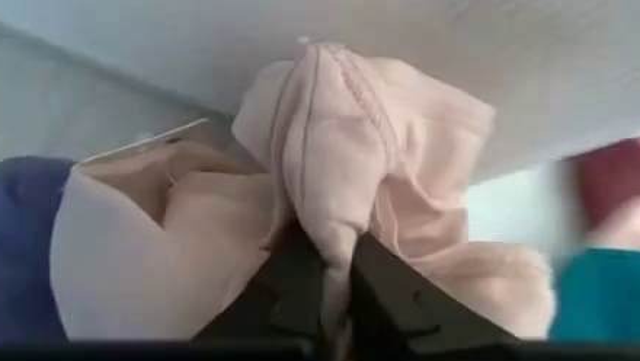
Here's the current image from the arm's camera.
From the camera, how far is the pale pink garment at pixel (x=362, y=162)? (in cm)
about 9.9 cm

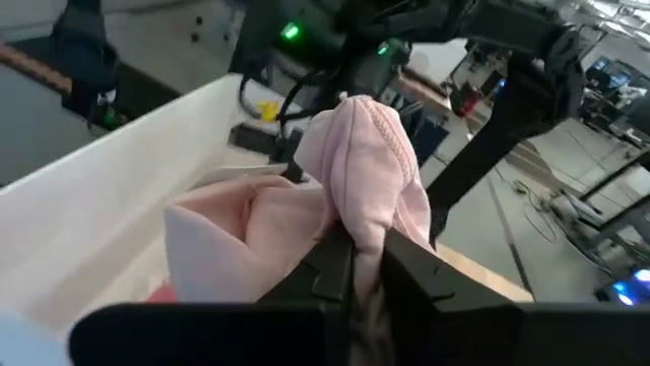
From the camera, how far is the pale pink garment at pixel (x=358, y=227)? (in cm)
about 9.0 cm

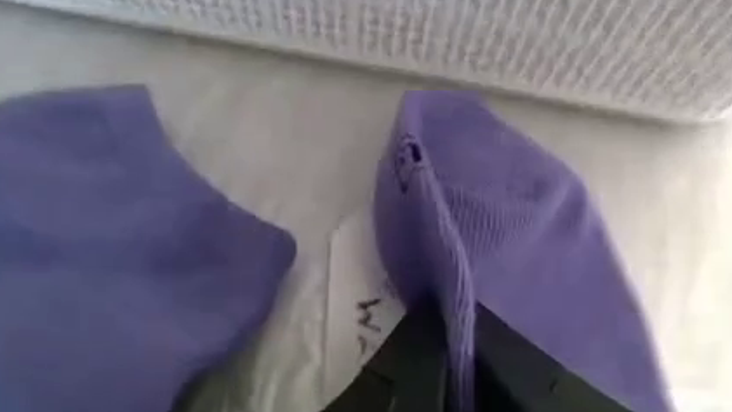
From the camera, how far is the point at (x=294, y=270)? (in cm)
about 13.2 cm

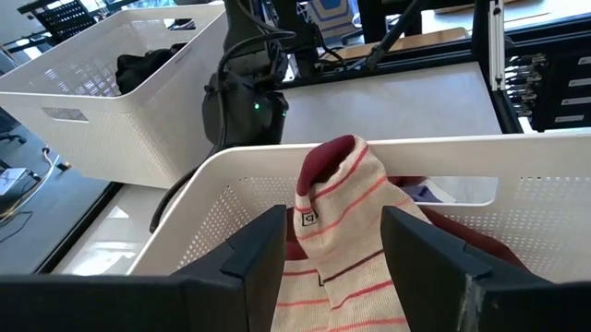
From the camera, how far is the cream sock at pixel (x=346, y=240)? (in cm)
about 18.4 cm

